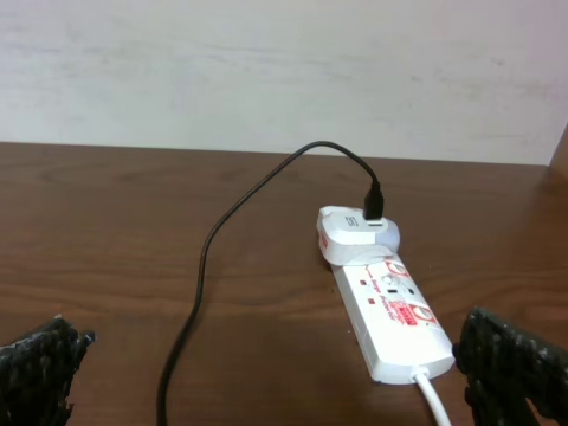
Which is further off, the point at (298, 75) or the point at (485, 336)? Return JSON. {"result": "point at (298, 75)"}
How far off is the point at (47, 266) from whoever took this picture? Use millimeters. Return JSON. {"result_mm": 348}
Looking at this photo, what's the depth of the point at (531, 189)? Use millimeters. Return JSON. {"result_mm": 613}
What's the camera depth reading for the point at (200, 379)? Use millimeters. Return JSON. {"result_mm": 272}
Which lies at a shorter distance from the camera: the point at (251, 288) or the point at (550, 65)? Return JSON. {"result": "point at (251, 288)"}
